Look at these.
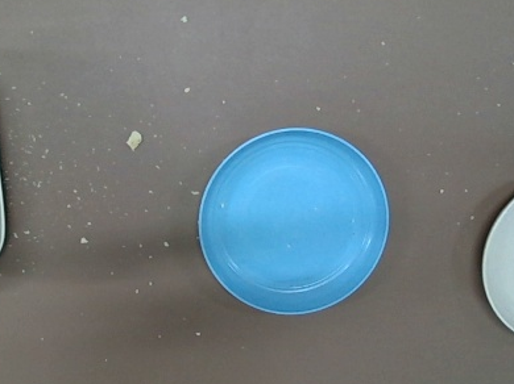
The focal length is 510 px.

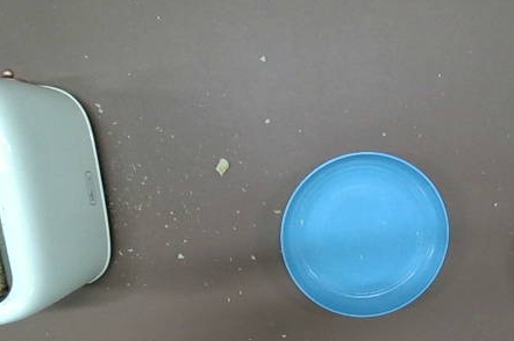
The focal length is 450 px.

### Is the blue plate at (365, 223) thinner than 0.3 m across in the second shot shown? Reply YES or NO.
YES

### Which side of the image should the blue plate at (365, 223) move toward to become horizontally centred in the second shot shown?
left

